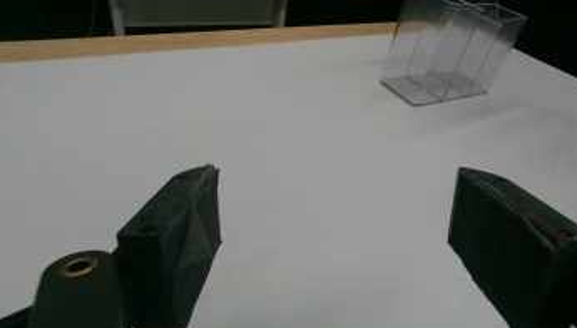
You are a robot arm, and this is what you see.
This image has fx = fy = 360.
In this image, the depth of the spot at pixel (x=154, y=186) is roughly 23.6 centimeters.
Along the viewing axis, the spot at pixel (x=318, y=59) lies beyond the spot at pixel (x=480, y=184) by 34.8 centimeters.
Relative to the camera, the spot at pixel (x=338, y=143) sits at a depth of 30.3 centimeters.
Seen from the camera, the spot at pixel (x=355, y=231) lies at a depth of 22.9 centimeters.
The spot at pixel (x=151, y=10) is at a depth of 157.0 centimeters.
